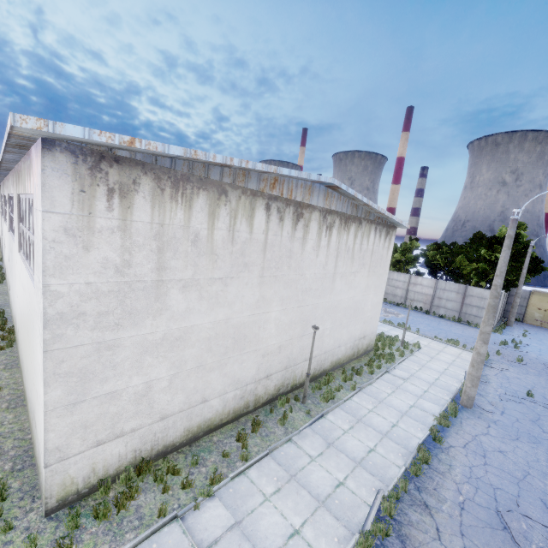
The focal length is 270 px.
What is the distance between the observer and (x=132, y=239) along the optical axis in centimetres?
619

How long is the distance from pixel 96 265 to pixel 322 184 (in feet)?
26.5

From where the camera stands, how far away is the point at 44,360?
5.48m

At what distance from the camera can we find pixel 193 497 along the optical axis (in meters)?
6.93

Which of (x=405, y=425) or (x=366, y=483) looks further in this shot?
(x=405, y=425)

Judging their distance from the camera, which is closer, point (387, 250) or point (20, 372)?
point (20, 372)

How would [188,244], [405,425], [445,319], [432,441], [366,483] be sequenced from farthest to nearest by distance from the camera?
[445,319] > [405,425] > [432,441] > [366,483] > [188,244]

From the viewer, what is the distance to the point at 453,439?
1030 centimetres

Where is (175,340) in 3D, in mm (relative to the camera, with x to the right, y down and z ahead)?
(-2678, 1813, 7484)

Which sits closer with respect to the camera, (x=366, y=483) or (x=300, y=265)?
(x=366, y=483)

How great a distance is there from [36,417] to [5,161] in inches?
308

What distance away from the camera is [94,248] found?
18.7 ft

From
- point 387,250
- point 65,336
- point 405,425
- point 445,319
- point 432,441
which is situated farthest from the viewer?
point 445,319

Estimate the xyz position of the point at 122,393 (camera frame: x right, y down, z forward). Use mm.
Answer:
(-3719, 2939, 6742)

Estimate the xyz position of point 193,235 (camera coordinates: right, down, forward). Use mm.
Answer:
(-2131, -1026, 7215)

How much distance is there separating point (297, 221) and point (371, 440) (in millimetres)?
8255

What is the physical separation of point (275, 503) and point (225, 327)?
187 inches

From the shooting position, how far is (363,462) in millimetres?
8703

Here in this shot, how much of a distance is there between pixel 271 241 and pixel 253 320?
2.80 m

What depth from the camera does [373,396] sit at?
12555 mm

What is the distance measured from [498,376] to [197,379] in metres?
17.9

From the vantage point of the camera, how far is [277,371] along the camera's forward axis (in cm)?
1101

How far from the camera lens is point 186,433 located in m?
8.38
